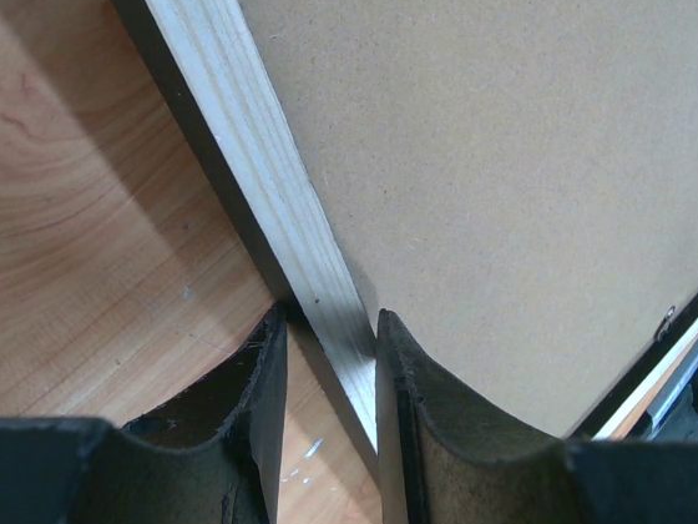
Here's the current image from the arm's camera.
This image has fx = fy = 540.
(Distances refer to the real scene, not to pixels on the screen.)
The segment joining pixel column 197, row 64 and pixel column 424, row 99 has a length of 6.2 cm.
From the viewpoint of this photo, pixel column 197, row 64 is 10.5 cm away.
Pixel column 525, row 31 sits 15.4 cm from the camera.
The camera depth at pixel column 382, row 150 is 14.1 cm.
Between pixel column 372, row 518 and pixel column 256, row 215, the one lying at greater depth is pixel column 372, row 518.
